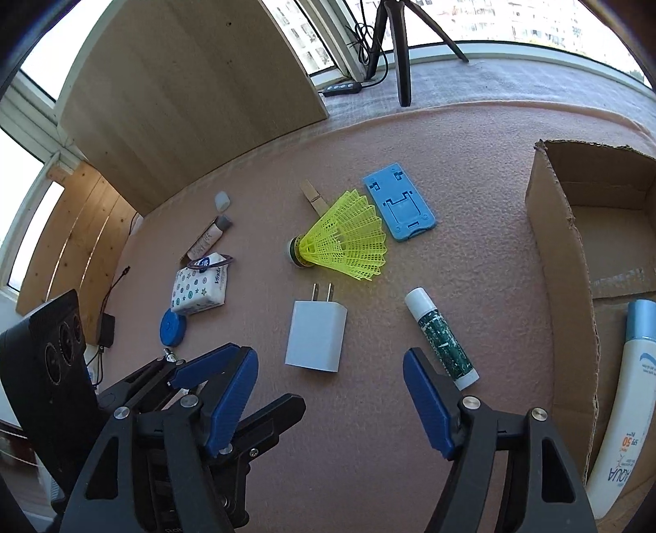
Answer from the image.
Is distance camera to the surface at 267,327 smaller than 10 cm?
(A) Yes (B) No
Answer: B
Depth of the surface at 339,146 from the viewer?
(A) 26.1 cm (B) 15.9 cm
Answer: A
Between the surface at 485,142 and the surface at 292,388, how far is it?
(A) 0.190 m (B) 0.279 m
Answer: B
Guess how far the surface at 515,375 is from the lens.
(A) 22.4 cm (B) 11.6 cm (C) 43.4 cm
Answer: B
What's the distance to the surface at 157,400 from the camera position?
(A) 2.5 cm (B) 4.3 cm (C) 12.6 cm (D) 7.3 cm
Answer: C
